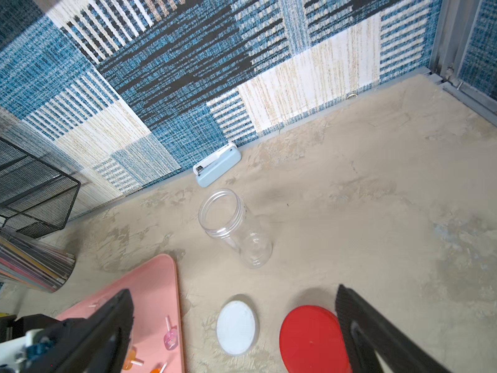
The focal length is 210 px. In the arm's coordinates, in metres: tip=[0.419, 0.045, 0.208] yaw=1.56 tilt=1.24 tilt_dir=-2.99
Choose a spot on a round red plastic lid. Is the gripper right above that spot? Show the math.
Round red plastic lid: pixel (310, 339)
Going straight down, the gripper lands at: (308, 350)
Error right in the picture ≈ 0.004 m
Error up in the picture ≈ 0.008 m
Picture right, in the arm's axes = (cos(yaw), sin(yaw)) = (cos(1.56), sin(1.56)) = (0.011, 1.000)
Picture up, in the arm's axes = (-sin(yaw), cos(yaw)) = (-1.000, 0.011)
Move = error right × picture right + error up × picture up = 0.004 × (0.011, 1.000) + 0.008 × (-1.000, 0.011) = (-0.008, 0.004) m
Goal = tip + move = (0.419, 0.045) + (-0.008, 0.004) = (0.411, 0.049) m
Distance to move = √((-0.008)² + 0.004²) = 0.009 m
Lined up (within 0.02 m)? 0.009 < 0.02, so yes
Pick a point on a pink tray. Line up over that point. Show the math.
Pink tray: pixel (151, 283)
Going straight down, the gripper lands at: (308, 350)
Error right in the picture ≈ -0.253 m
Error up in the picture ≈ 0.100 m
Picture right, in the arm's axes = (cos(yaw), sin(yaw)) = (cos(1.56), sin(1.56)) = (0.011, 1.000)
Picture up, in the arm's axes = (-sin(yaw), cos(yaw)) = (-1.000, 0.011)
Move = error right × picture right + error up × picture up = -0.253 × (0.011, 1.000) + 0.100 × (-1.000, 0.011) = (-0.103, -0.252) m
Goal = tip + move = (0.419, 0.045) + (-0.103, -0.252) = (0.316, -0.207) m
Distance to move = √((-0.103)² + (-0.252)²) = 0.272 m
Lined up to begin with (within 0.02 m)? 0.272 ≥ 0.02, so no
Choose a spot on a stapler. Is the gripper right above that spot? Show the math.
Stapler: pixel (215, 165)
Going straight down, the gripper lands at: (308, 350)
Error right in the picture ≈ -0.125 m
Error up in the picture ≈ 0.296 m
Picture right, in the arm's axes = (cos(yaw), sin(yaw)) = (cos(1.56), sin(1.56)) = (0.011, 1.000)
Picture up, in the arm's axes = (-sin(yaw), cos(yaw)) = (-1.000, 0.011)
Move = error right × picture right + error up × picture up = -0.125 × (0.011, 1.000) + 0.296 × (-1.000, 0.011) = (-0.297, -0.122) m
Goal = tip + move = (0.419, 0.045) + (-0.297, -0.122) = (0.122, -0.077) m
Distance to move = √((-0.297)² + (-0.122)²) = 0.321 m
Lined up (within 0.02 m)? 0.321 ≥ 0.02, so no
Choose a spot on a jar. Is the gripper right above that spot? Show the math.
Jar: pixel (225, 206)
Going straight down, the gripper lands at: (308, 350)
Error right in the picture ≈ -0.052 m
Error up in the picture ≈ 0.120 m
Picture right, in the arm's axes = (cos(yaw), sin(yaw)) = (cos(1.56), sin(1.56)) = (0.011, 1.000)
Picture up, in the arm's axes = (-sin(yaw), cos(yaw)) = (-1.000, 0.011)
Move = error right × picture right + error up × picture up = -0.052 × (0.011, 1.000) + 0.120 × (-1.000, 0.011) = (-0.121, -0.051) m
Goal = tip + move = (0.419, 0.045) + (-0.121, -0.051) = (0.298, -0.006) m
Distance to move = √((-0.121)² + (-0.051)²) = 0.131 m
Lined up (within 0.02 m)? 0.131 ≥ 0.02, so no
